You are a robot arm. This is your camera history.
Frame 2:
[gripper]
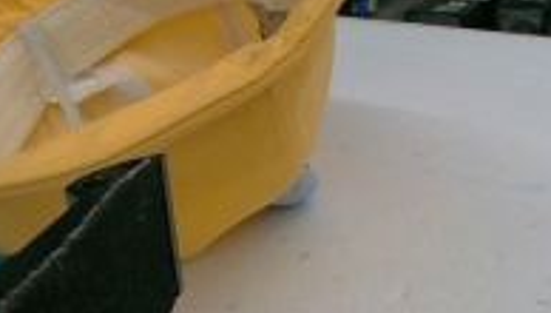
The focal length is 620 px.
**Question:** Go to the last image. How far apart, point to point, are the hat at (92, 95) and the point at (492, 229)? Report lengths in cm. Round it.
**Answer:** My estimate is 19 centimetres.

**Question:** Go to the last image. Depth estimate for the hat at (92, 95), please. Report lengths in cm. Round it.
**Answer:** Around 30 centimetres.

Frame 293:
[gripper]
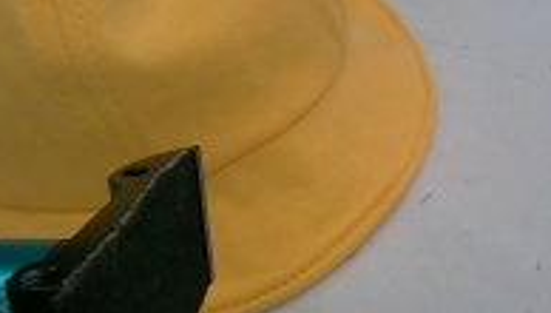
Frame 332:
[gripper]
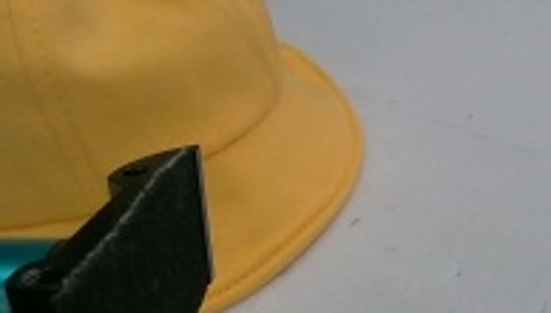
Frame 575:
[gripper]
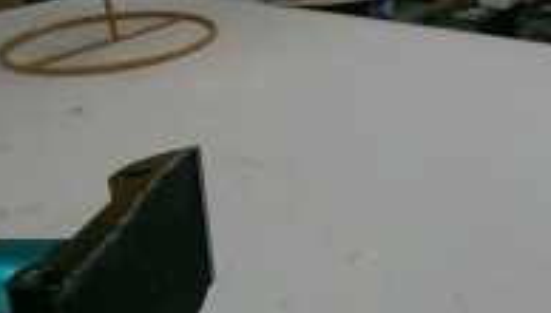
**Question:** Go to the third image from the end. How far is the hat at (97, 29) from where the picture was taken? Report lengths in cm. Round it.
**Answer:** 16 centimetres, roughly.

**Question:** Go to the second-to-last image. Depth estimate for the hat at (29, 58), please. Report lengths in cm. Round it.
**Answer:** It's roughly 17 centimetres from the lens.

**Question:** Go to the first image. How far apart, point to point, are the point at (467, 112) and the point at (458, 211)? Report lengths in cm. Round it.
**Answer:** It comes to 10 centimetres.

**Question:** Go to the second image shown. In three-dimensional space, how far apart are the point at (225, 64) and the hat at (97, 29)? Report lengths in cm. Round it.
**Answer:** Roughly 3 centimetres in a straight line.

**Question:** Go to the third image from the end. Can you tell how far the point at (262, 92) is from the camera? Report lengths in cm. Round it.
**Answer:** 17 centimetres, roughly.

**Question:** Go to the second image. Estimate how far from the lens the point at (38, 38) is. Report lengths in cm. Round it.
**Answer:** Close to 16 centimetres.

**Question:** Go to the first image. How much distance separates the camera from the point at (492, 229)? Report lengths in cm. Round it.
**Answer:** Estimated at 22 centimetres.

